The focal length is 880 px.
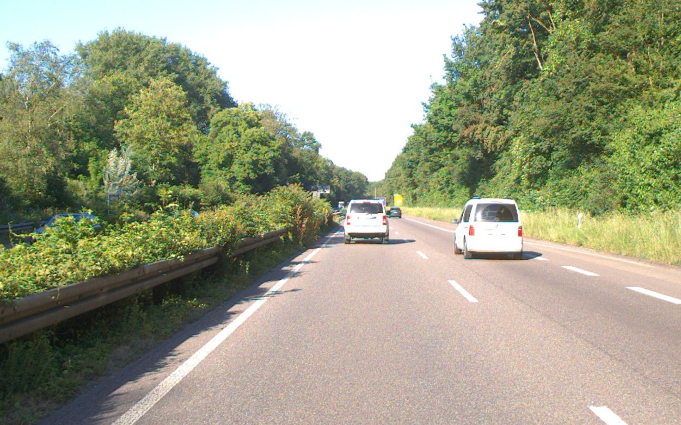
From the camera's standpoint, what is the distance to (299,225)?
104 ft

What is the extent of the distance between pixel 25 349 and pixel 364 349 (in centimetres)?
371

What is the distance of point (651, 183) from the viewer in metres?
32.8

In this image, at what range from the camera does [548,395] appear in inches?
281

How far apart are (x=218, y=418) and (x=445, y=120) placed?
7433 centimetres

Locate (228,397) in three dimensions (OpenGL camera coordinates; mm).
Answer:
(-887, -1404, -7086)

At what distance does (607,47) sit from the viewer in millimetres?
45099

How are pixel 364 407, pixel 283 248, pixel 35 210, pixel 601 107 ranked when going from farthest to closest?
pixel 35 210 → pixel 601 107 → pixel 283 248 → pixel 364 407

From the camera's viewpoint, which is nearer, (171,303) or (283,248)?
(171,303)

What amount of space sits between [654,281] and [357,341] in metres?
10.6

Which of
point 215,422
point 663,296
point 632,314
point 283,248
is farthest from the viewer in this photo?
point 283,248

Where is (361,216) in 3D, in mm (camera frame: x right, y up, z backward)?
(830, -160, -34520)

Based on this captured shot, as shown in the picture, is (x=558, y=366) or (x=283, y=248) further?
(x=283, y=248)

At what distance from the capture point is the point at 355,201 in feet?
114

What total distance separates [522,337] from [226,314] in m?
4.38

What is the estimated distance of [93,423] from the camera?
6246mm

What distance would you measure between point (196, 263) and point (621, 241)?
18.9m

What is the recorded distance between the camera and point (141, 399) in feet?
23.1

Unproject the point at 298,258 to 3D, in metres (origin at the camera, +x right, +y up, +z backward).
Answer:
(-1.21, -1.25, -25.15)

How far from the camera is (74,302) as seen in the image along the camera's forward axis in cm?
855

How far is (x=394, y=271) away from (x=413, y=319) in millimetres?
8433

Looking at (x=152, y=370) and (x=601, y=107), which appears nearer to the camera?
(x=152, y=370)

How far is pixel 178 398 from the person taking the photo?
6.97m
